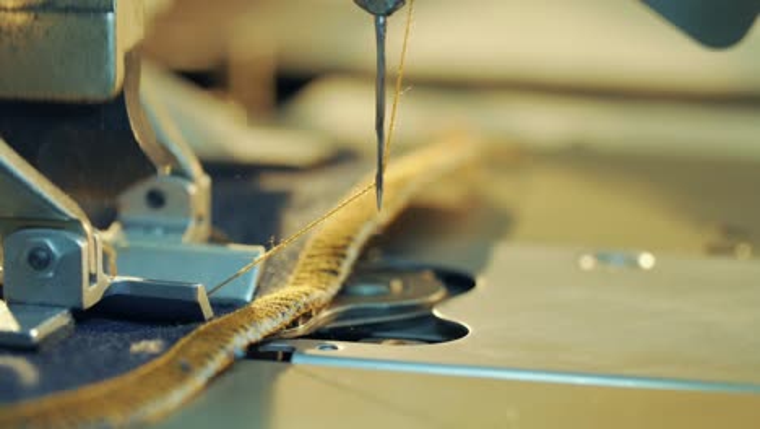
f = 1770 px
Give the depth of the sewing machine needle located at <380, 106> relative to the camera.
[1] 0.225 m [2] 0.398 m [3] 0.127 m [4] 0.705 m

1

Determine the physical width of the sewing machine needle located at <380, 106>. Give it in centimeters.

0.1 cm

